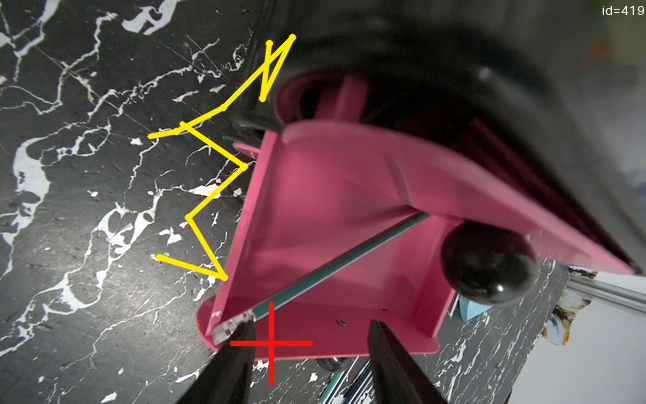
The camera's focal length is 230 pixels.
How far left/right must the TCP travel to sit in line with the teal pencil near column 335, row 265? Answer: Right: 12mm
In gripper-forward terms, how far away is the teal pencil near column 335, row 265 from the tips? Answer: Roughly 38mm
